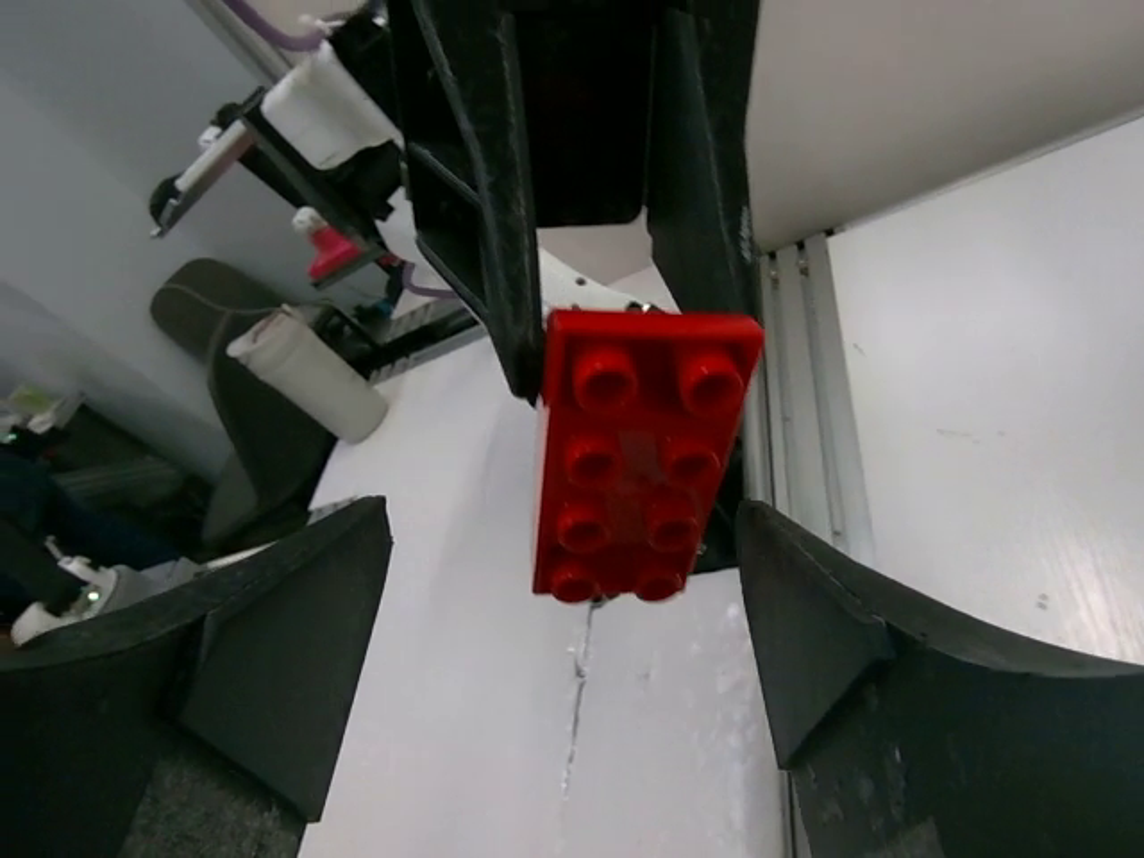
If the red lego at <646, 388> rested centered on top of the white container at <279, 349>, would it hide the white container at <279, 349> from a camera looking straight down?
no

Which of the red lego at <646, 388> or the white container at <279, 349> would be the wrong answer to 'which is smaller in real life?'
the white container

